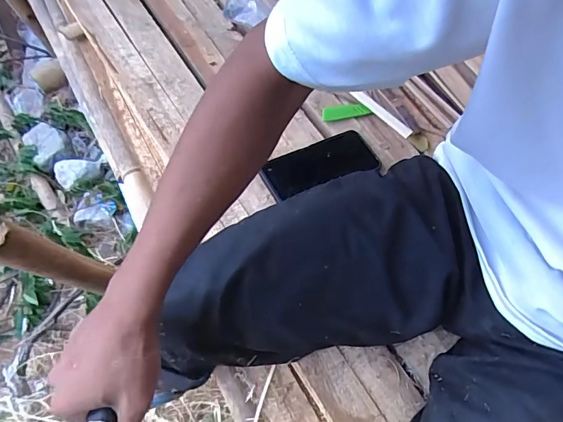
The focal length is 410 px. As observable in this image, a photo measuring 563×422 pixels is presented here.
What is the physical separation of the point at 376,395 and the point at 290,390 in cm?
13.2

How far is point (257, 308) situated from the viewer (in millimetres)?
419

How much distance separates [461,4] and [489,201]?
230 millimetres

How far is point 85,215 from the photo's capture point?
1390mm

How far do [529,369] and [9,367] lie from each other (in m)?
1.18

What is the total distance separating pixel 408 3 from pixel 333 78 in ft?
0.24

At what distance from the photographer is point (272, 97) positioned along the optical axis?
0.30m

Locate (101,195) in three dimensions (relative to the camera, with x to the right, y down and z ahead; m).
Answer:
(-0.574, -0.049, 1.379)

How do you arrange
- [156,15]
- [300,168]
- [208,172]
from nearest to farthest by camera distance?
[208,172] → [300,168] → [156,15]

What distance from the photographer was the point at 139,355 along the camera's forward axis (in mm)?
329

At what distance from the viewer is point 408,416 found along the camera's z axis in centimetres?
44.6

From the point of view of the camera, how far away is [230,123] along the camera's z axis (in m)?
0.31

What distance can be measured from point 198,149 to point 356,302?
227mm

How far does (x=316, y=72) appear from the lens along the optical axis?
0.931ft

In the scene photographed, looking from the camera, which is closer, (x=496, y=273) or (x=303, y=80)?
(x=303, y=80)

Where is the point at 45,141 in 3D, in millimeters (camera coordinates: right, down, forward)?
(-816, -244, 1510)

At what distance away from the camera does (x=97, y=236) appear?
140.7 centimetres

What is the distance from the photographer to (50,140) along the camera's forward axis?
1501mm

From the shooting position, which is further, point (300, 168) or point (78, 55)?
point (78, 55)

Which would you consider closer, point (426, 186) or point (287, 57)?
point (287, 57)

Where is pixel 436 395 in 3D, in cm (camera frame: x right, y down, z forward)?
(16.1, 19.2, 41.5)

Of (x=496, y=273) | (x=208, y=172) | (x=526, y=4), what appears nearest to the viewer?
(x=526, y=4)

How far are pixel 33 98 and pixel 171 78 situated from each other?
1.31 m
